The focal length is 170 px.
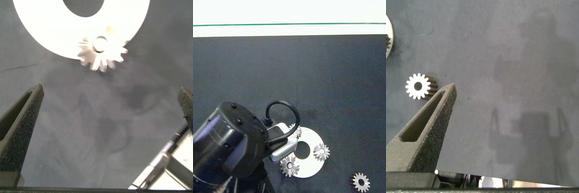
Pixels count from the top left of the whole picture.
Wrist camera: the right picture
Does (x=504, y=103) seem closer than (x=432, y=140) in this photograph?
No

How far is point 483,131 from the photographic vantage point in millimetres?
288

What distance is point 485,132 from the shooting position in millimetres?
287

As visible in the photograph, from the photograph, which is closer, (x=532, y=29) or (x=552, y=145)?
(x=552, y=145)

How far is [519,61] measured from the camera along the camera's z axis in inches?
11.11

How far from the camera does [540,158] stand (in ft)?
0.86

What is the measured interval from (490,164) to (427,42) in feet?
0.78

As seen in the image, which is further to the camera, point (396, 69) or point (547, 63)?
point (396, 69)

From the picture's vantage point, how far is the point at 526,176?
0.872 ft

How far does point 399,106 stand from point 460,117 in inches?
4.43

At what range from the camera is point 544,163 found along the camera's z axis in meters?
0.26

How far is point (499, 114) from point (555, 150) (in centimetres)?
10.5

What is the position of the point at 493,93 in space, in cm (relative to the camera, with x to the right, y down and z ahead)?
(1.9, -0.4, 28.8)

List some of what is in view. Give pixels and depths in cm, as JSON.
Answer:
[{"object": "smaller gear", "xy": [418, 86], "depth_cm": 30.1}]

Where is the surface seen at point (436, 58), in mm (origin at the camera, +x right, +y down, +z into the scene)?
(-78, -66, 318)

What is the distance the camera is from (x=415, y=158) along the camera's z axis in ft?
0.24

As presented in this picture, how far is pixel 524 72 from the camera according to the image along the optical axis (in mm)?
279

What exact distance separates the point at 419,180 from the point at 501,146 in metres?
0.23
